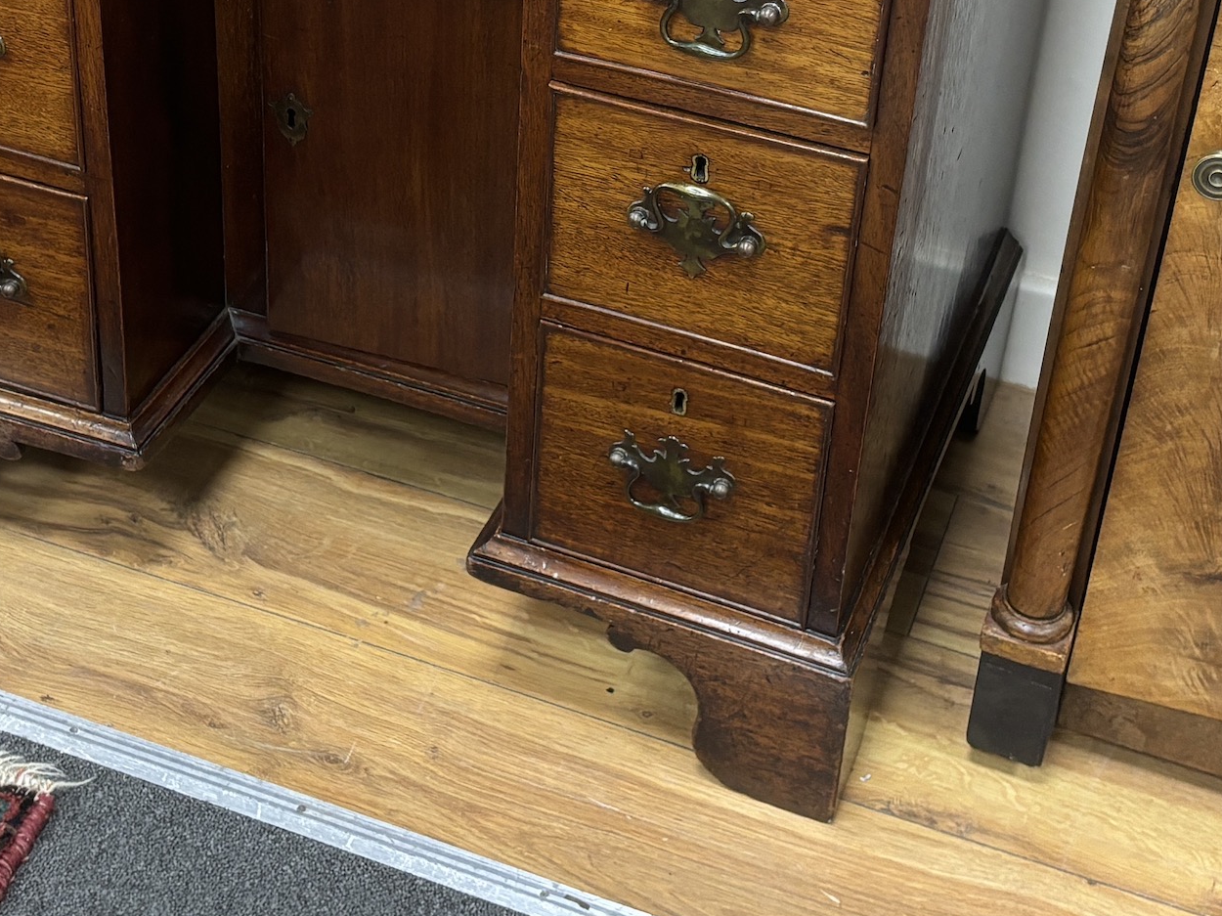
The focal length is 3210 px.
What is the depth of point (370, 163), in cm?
212.4
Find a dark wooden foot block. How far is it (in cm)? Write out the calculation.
Location: (1013, 710)
Endpoints: (1009, 657), (1013, 762)
Size in pixels = sqrt((1013 - 1009)**2 + (762 - 657)**2) = 105 px
True size ~ 6.5 cm
Distance from the camera = focal length * true size / size in pixels = 3210 * 6.5 / 105 = 198.7 cm
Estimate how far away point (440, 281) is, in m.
2.146
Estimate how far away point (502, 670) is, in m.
2.078
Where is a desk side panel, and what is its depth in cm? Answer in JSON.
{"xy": [985, 12], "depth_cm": 191.1}
